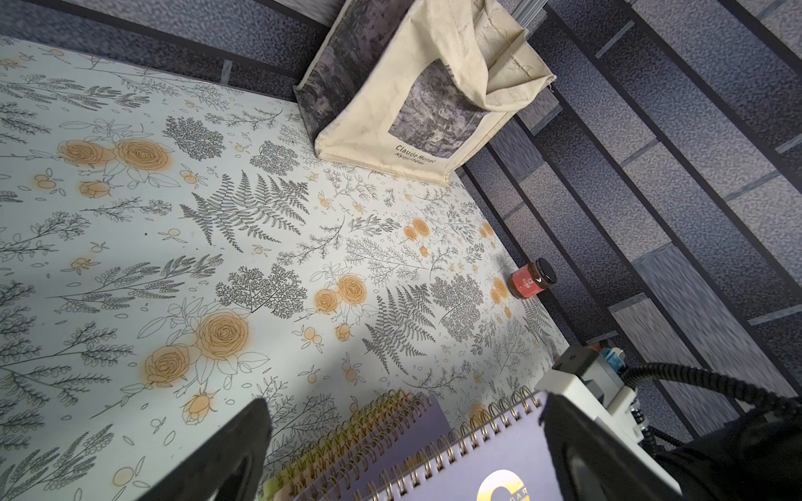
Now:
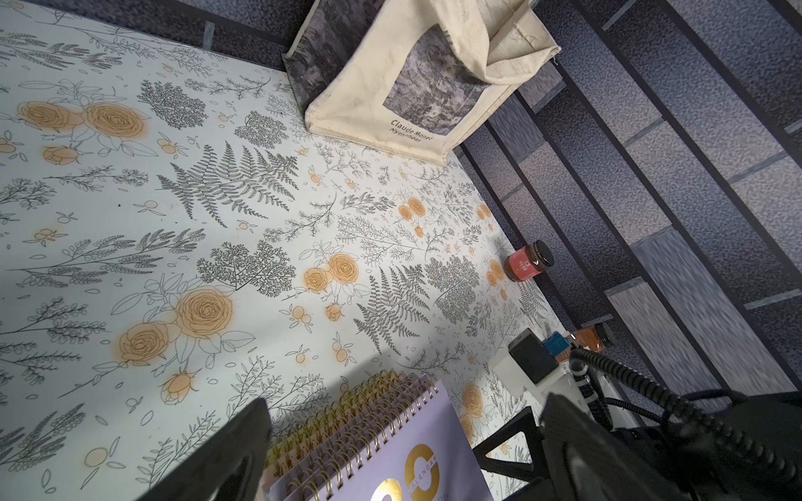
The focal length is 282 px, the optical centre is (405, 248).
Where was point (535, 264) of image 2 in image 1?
[538, 282]
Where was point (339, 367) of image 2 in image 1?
[349, 387]
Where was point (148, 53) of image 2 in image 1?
[172, 91]
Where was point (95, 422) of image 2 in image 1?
[122, 442]
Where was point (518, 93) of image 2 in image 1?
[517, 116]
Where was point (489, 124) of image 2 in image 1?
[489, 146]
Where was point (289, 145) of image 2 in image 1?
[300, 172]
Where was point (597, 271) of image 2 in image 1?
[600, 287]
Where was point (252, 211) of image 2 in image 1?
[266, 236]
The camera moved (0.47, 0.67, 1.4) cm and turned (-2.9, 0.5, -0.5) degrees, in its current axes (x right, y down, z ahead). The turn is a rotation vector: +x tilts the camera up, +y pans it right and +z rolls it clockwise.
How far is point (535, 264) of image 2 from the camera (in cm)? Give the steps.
Match in image 1: (538, 282)
Lens distortion: small
Without the rotation = (538, 282) rotated by (2.9, -0.5, 0.5) degrees = (534, 269)
Disparity in y = 269 - 264 = 5 px, too small to triangulate
Depth ~ 57.0 cm
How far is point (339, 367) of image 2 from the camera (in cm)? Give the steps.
Match in image 1: (349, 387)
Lens distortion: small, but non-square pixels can throw off triangulation
Depth ~ 28.9 cm
